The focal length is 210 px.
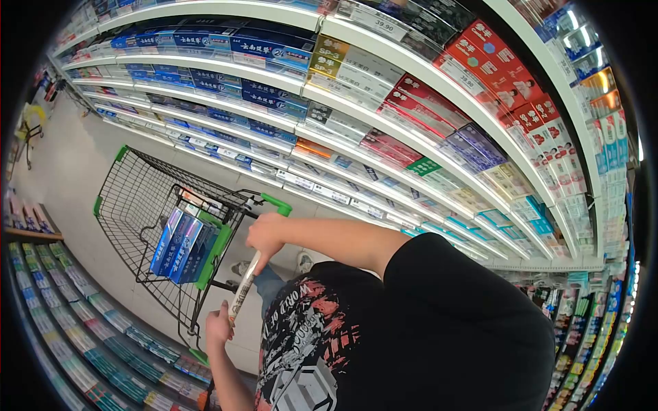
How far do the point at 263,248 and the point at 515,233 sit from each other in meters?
1.209

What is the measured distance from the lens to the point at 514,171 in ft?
1.527

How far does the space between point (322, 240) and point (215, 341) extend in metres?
0.364

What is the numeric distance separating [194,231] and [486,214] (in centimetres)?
118.0

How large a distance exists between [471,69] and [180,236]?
2.746 ft

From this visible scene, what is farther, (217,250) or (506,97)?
(217,250)

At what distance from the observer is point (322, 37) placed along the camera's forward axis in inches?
12.83

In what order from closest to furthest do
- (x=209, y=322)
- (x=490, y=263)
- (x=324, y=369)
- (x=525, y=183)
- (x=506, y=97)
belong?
(x=324, y=369), (x=506, y=97), (x=209, y=322), (x=525, y=183), (x=490, y=263)

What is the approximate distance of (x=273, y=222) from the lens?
0.481 metres

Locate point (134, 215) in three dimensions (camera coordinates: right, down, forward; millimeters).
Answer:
(-1012, 9, 753)

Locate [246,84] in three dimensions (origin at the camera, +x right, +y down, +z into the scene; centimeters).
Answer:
(-25.5, -40.4, 53.5)

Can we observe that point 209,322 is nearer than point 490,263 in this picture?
Yes

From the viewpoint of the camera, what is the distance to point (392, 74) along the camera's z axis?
373mm

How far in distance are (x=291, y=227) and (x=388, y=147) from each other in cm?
42.3

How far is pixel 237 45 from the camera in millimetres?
370

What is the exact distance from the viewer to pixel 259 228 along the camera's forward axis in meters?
0.474

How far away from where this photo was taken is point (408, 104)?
43.9 cm

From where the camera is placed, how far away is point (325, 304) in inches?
13.11

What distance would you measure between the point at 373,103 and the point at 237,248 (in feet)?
3.873

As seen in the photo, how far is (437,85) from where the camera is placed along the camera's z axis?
1.105 ft

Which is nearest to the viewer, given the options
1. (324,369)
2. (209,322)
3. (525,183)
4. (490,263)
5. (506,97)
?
(324,369)

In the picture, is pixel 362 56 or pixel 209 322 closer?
pixel 362 56

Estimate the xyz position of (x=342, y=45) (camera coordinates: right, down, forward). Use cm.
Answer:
(3.1, -34.9, 33.7)
